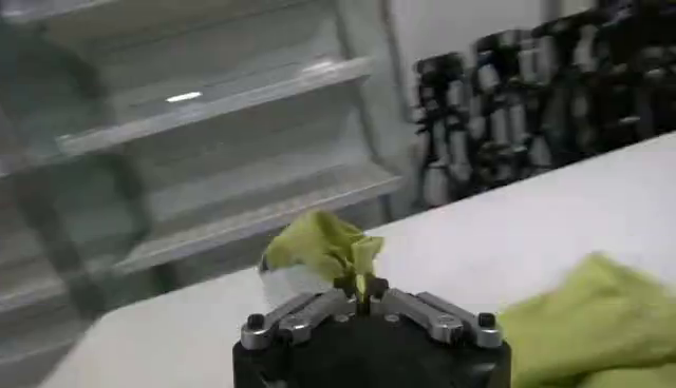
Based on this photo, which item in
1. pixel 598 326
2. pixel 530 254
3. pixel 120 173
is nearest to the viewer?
pixel 598 326

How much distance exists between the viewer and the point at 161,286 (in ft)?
4.432

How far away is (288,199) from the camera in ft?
3.907

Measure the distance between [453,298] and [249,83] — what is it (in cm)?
118.1

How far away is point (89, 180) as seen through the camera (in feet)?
3.659

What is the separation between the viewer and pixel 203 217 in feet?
4.065

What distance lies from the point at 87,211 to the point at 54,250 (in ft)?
0.542

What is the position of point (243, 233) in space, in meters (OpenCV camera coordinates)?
(-0.288, 0.106, 1.050)

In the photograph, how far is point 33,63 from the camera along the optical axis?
1016 mm

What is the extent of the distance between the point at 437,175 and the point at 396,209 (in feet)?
0.720

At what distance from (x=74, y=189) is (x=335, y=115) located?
2.948 feet

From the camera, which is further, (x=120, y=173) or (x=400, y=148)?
(x=120, y=173)

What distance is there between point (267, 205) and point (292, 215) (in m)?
0.177

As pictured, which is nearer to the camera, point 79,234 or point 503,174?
point 79,234

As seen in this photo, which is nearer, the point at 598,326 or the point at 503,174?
the point at 598,326

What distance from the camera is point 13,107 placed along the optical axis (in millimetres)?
904

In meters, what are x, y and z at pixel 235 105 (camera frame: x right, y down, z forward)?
(-0.292, -0.260, 0.976)

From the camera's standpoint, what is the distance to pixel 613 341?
0.295m

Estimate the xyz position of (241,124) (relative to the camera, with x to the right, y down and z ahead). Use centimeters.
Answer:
(-37.3, -28.0, 132.8)

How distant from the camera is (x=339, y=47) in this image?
1361 mm

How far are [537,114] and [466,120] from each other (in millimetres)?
491

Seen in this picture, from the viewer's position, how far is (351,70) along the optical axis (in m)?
1.030

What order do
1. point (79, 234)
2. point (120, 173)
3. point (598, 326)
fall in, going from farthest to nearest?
point (120, 173), point (79, 234), point (598, 326)
